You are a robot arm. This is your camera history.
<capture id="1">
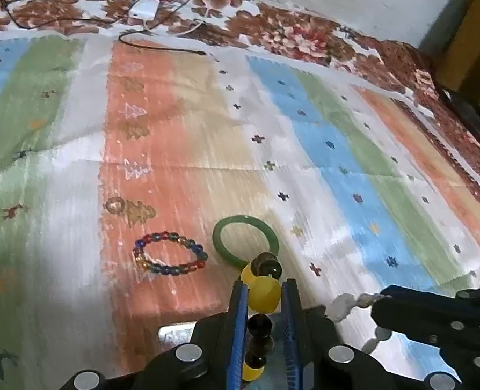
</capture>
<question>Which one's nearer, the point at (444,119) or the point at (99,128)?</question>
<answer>point at (99,128)</answer>
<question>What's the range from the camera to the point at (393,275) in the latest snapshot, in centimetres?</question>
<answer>40.0</answer>
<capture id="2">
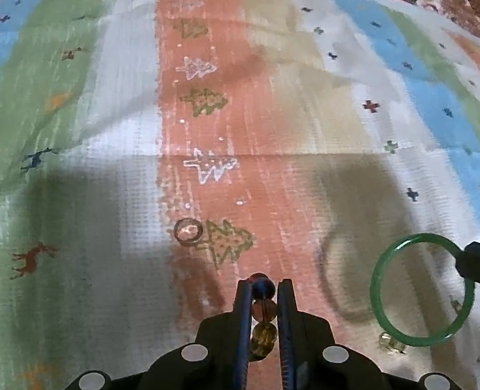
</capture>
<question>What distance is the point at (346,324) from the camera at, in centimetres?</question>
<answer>21.6</answer>
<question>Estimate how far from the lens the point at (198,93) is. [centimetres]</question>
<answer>30.3</answer>
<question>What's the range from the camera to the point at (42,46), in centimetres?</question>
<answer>31.5</answer>
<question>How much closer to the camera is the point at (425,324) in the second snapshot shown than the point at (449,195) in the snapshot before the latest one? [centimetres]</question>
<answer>41.3</answer>
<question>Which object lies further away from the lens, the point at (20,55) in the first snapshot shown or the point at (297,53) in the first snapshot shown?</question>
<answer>point at (297,53) in the first snapshot shown</answer>
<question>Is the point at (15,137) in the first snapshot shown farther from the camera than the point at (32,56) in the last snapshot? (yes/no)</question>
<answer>Yes</answer>
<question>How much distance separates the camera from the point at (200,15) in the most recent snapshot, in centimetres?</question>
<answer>38.6</answer>
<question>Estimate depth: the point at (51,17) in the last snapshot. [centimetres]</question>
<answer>34.8</answer>
